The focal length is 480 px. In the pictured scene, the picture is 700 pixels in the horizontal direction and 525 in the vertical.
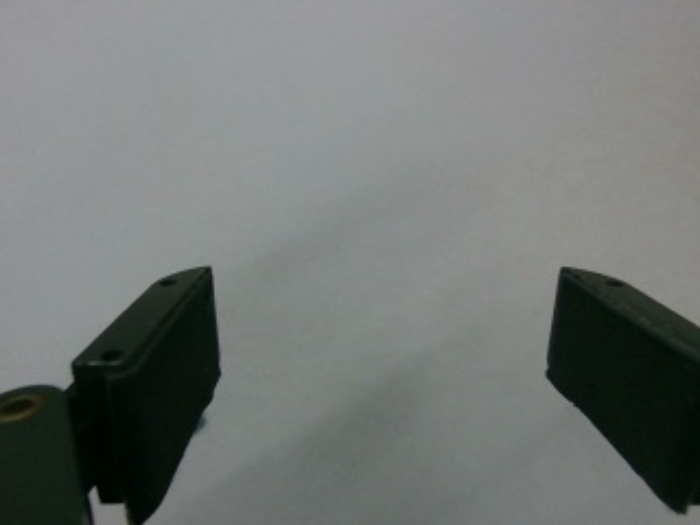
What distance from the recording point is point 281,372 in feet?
0.515

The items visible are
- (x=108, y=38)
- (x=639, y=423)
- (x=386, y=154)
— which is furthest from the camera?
(x=108, y=38)

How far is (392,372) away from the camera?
0.500 ft

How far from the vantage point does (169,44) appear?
0.841ft

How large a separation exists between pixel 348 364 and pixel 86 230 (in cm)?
12.7

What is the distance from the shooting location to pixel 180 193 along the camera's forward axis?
0.661 feet

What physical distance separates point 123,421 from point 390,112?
0.582ft

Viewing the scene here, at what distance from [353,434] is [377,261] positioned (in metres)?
0.061

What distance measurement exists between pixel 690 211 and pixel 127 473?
7.43 inches

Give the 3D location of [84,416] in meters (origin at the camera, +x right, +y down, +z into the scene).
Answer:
(-0.037, 0.022, 0.066)

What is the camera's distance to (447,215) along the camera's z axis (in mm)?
180

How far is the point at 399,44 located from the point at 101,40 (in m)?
0.170

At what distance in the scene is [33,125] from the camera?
0.236 metres

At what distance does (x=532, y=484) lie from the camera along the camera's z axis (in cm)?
13.2

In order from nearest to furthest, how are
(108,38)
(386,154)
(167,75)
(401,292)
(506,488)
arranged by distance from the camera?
(506,488) < (401,292) < (386,154) < (167,75) < (108,38)

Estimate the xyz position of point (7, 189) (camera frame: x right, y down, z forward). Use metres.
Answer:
(-0.158, -0.034, 0.216)

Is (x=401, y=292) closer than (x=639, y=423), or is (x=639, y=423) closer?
(x=639, y=423)

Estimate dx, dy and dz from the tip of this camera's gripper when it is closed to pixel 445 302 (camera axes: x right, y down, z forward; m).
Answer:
(0.024, 0.006, 0.048)

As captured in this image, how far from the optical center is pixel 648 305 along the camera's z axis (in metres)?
0.080

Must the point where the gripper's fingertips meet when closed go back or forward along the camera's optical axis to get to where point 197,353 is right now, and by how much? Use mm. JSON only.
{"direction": "back", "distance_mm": 27}

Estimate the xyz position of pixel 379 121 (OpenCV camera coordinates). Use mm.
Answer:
(13, -62, 209)

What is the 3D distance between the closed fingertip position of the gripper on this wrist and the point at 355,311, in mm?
52

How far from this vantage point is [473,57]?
0.727 feet

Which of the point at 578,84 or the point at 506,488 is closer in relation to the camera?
the point at 506,488

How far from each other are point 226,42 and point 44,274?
0.487ft

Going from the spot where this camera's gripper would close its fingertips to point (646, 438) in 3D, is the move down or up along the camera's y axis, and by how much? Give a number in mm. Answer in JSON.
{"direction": "down", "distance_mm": 21}

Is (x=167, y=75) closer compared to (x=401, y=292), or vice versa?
(x=401, y=292)
